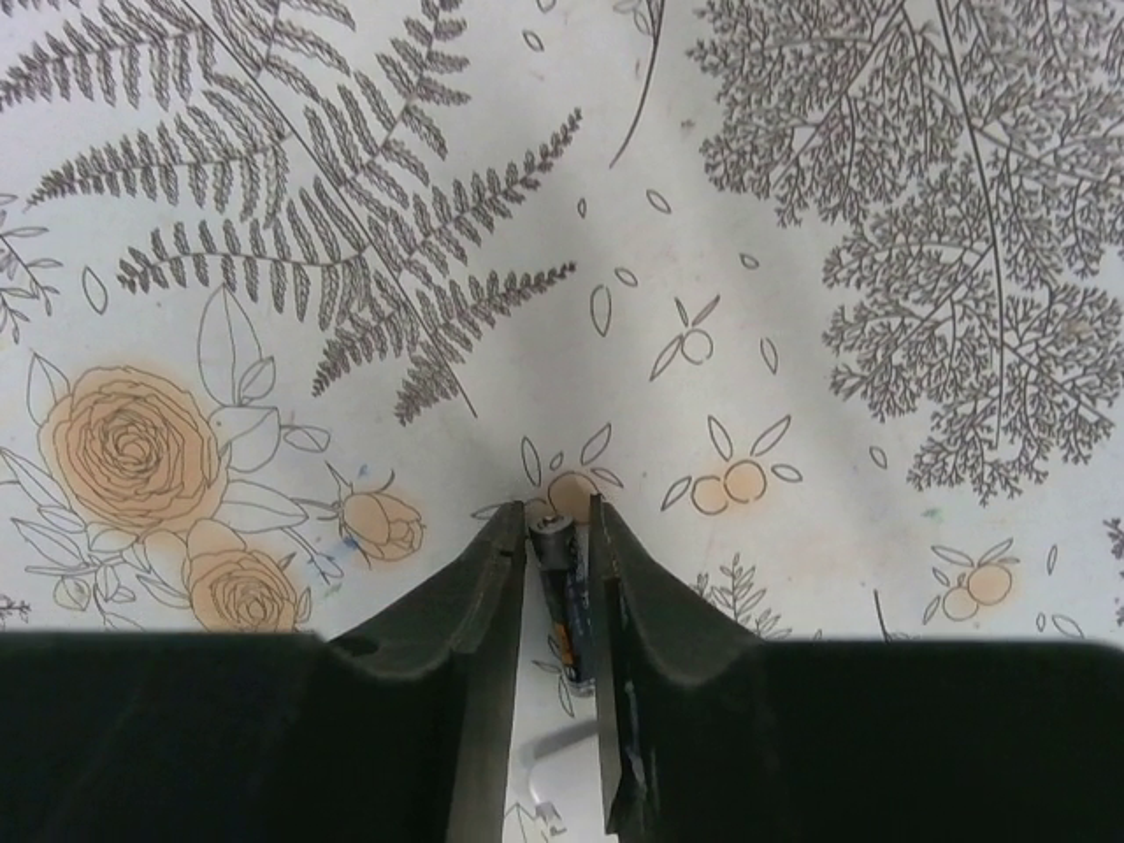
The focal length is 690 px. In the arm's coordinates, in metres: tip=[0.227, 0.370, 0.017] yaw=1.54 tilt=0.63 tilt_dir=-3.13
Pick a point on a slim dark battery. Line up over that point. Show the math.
Slim dark battery: pixel (562, 589)
Going straight down, the gripper lands at: (556, 514)
Gap right in the image ≈ 0.002 m
Gap up in the image ≈ -0.017 m
Image right, in the arm's axes = (cos(yaw), sin(yaw)) = (cos(1.54), sin(1.54)) = (0.031, 1.000)
Image up, in the arm's axes = (-sin(yaw), cos(yaw)) = (-1.000, 0.031)
Move = gap right × image right + gap up × image up = 0.002 × (0.031, 1.000) + (-0.017) × (-1.000, 0.031) = (0.017, 0.001) m
Goal = tip + move = (0.227, 0.370) + (0.017, 0.001) = (0.244, 0.371) m
Distance to move = √(0.017² + 0.001²) = 0.017 m
Already lined up (within 0.02 m)? 0.017 < 0.02, so yes
